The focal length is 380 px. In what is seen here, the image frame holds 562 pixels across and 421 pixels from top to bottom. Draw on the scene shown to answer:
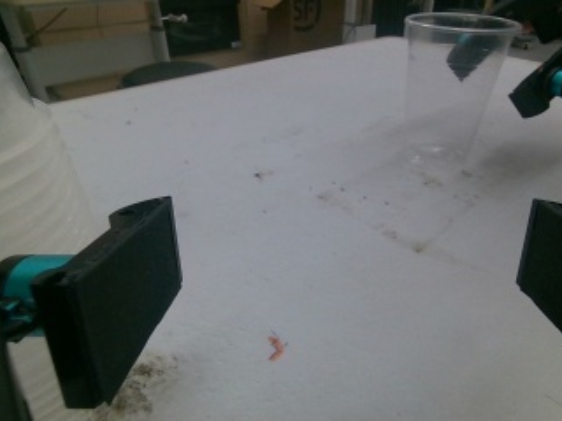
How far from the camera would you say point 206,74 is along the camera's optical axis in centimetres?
47.1

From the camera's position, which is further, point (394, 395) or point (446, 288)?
point (446, 288)

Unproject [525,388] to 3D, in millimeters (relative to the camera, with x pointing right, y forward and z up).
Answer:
(89, 130, -65)

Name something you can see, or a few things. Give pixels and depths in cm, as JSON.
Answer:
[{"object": "small orange scrap", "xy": [276, 348], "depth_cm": 15.0}]

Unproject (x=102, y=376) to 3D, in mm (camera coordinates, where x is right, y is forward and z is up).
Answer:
(-30, 68, -28)

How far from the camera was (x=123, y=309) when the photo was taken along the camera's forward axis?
0.074 meters

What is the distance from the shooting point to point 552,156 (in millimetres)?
279

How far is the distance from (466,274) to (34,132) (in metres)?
0.179

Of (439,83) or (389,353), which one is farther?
(439,83)

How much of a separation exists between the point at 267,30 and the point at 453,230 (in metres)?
2.708

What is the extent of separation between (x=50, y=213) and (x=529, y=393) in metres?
0.166

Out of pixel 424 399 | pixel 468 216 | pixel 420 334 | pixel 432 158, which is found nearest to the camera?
pixel 424 399

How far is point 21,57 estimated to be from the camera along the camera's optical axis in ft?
4.946

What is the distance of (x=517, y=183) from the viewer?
0.811 ft

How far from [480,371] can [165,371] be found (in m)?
0.118

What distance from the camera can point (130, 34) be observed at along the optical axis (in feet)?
5.788

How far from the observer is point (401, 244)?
0.199 meters

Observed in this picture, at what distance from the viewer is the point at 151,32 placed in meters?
1.806
